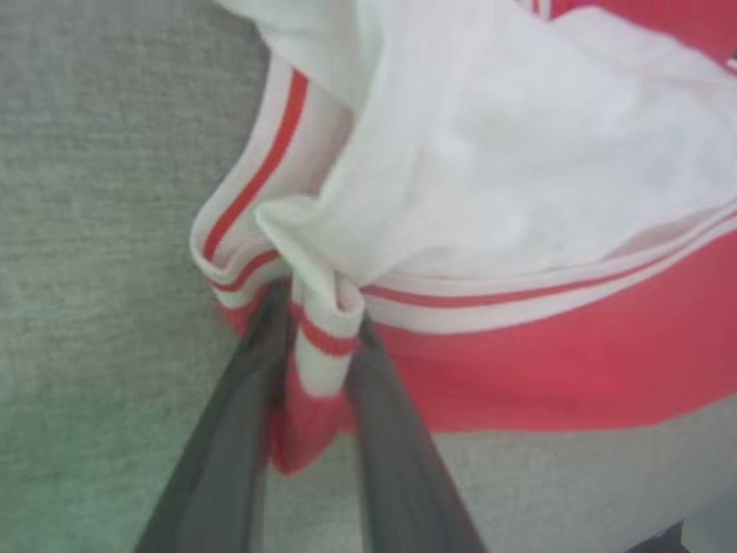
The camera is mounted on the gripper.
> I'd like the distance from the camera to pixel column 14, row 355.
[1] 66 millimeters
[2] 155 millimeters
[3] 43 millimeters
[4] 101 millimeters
1
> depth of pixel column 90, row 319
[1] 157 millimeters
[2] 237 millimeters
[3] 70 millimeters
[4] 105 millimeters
3
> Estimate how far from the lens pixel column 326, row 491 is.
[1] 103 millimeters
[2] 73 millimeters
1
